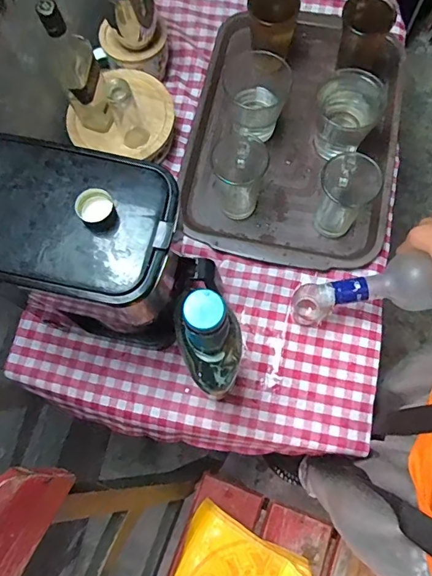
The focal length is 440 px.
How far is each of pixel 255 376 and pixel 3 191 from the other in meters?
0.367

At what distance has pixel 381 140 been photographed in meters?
0.651

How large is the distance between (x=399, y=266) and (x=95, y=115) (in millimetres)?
447

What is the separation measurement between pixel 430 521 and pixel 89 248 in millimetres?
359

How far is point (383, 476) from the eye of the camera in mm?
479

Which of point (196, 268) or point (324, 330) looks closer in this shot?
point (196, 268)

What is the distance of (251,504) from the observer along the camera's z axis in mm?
776

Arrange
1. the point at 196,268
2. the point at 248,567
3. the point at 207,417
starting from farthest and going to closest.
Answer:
the point at 248,567, the point at 207,417, the point at 196,268

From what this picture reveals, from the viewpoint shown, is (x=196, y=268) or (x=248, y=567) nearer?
(x=196, y=268)

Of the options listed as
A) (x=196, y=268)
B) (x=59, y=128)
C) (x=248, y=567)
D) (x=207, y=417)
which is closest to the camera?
(x=196, y=268)

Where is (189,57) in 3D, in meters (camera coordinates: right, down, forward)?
(-0.042, -0.367, 0.709)

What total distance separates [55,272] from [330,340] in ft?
1.224

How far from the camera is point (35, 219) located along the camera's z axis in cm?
37.9

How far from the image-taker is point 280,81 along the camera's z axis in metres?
0.684

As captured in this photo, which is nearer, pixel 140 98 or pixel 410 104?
pixel 140 98

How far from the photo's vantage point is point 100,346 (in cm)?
59.5

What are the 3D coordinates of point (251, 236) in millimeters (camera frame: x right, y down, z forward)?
(50, -73, 636)

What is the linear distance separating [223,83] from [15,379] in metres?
0.525

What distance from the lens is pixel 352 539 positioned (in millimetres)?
472

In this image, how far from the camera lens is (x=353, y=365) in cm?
58.5

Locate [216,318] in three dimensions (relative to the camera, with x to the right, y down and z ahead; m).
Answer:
(0.001, 0.021, 0.314)

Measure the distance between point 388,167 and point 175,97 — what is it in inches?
13.46

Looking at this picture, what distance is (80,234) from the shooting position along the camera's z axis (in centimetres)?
37.3
